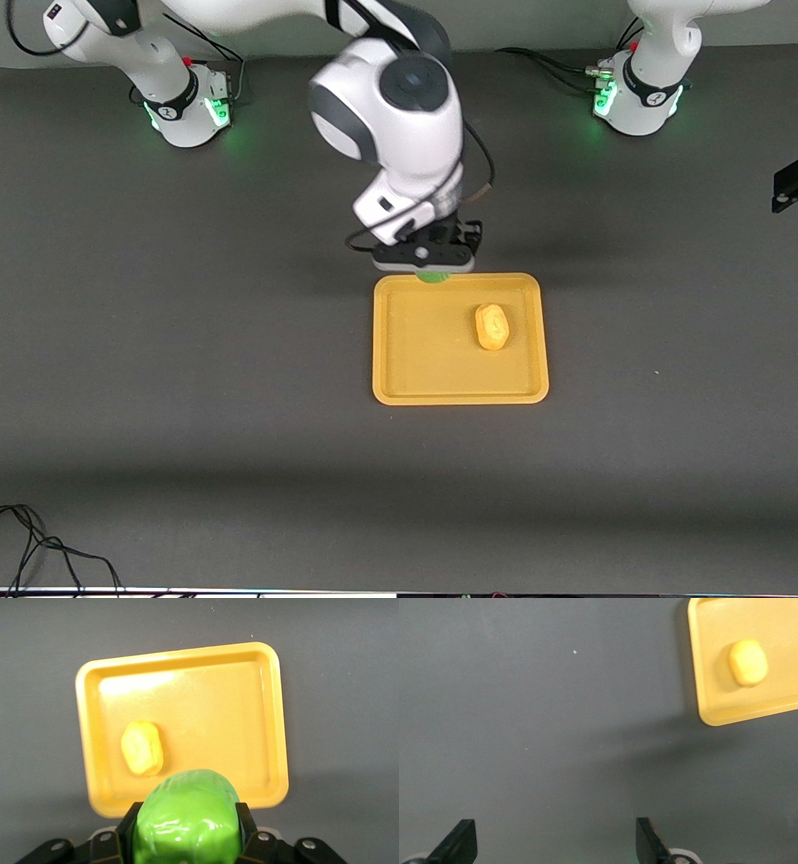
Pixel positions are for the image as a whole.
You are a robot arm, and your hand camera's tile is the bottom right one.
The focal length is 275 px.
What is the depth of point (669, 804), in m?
0.630
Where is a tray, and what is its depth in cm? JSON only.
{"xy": [713, 695], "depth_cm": 56.5}
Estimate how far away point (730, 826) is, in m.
0.645
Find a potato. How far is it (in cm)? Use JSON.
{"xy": [748, 664], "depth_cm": 49.4}
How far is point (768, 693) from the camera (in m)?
0.564
